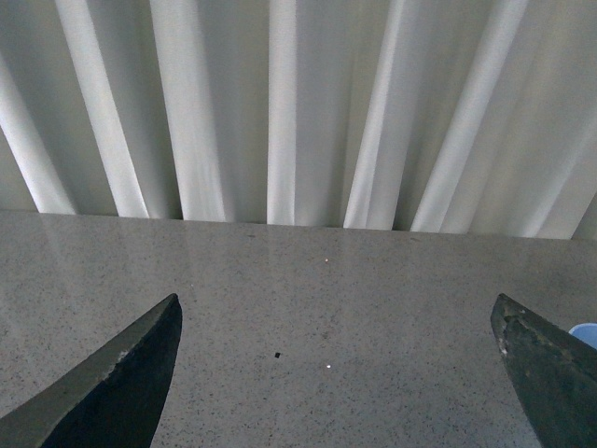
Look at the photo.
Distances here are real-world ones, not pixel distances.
The spot at (173,211) and the spot at (450,177): distance? Reply in plain English.
My estimate is 48.0 cm.
Is the spot at (450,177) less than 76 cm away from where the picture was taken? (yes/no)
yes
Range to the spot at (271,117)? Reply in plain English.
Estimated at 53.7 cm.
Depth estimate for the spot at (173,211), please. Reply in plain English.
That's 68.6 cm.
